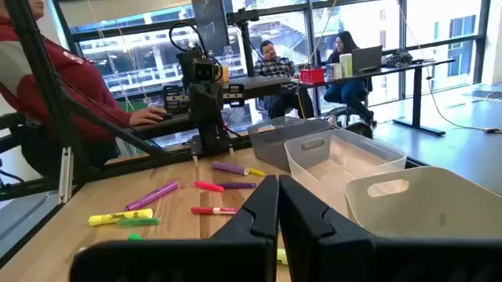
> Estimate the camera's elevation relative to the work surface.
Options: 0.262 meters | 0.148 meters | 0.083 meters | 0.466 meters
0.262 meters
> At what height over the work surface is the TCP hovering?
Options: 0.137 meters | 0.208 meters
0.208 meters
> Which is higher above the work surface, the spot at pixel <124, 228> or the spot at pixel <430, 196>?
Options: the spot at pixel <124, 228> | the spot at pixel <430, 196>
the spot at pixel <430, 196>
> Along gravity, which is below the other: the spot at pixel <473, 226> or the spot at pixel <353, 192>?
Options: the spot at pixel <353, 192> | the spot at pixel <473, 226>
the spot at pixel <473, 226>
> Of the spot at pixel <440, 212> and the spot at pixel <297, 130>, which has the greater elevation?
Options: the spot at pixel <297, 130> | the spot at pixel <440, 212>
the spot at pixel <297, 130>
